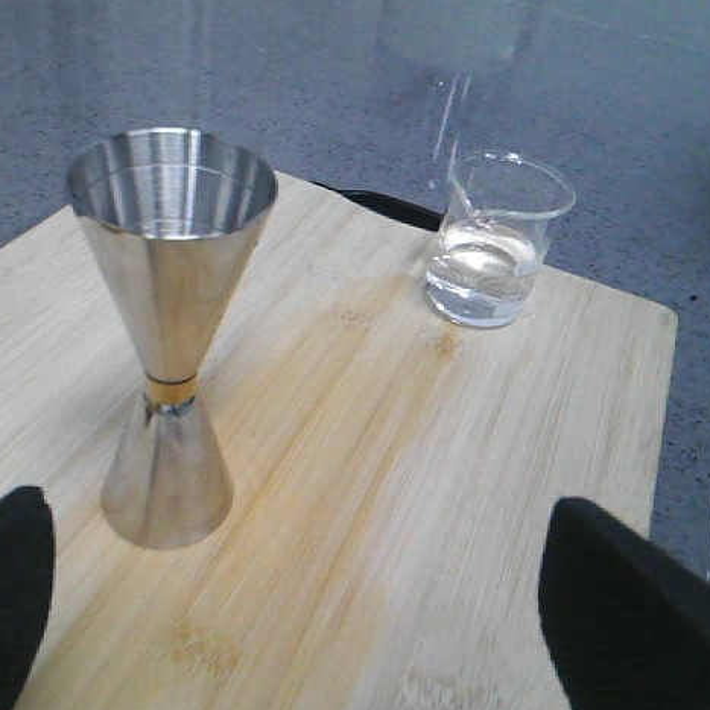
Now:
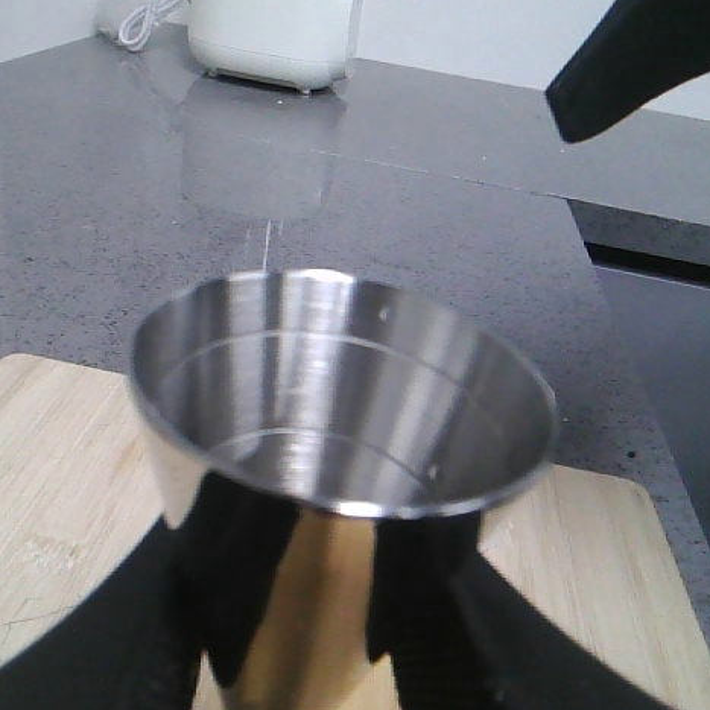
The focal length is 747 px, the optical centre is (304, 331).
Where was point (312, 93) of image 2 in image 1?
out of view
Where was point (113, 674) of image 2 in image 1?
on the gripper
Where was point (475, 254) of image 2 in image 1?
[625, 112]
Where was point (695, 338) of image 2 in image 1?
out of view
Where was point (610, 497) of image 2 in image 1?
[637, 314]
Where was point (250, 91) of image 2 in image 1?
out of view
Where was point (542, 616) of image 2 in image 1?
on the gripper
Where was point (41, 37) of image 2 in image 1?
out of view
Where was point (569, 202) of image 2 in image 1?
out of view
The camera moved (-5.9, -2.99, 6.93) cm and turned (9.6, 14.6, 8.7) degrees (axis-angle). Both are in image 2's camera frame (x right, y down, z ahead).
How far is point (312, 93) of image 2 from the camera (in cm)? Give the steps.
Match in image 1: out of view, so can't triangulate
Depth by eye: about 95.8 cm
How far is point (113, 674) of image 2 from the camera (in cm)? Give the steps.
Match in image 1: it moves with the camera, so can't triangulate
Depth by eye: about 7.2 cm
